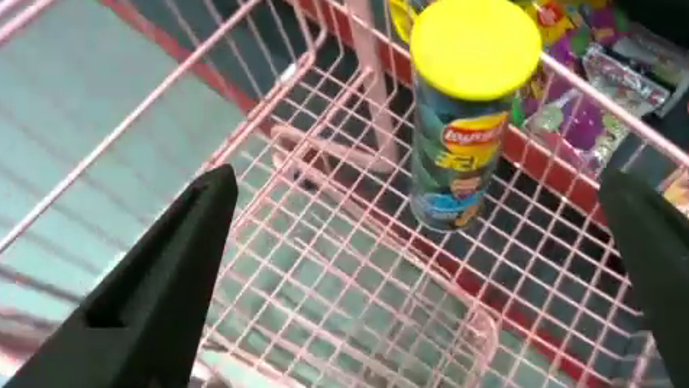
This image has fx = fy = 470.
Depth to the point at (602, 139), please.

52.6 centimeters.

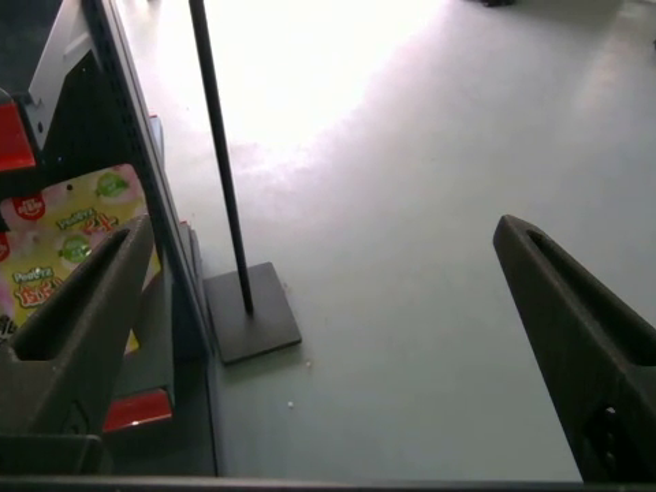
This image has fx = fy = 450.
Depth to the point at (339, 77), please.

213.8 centimeters.

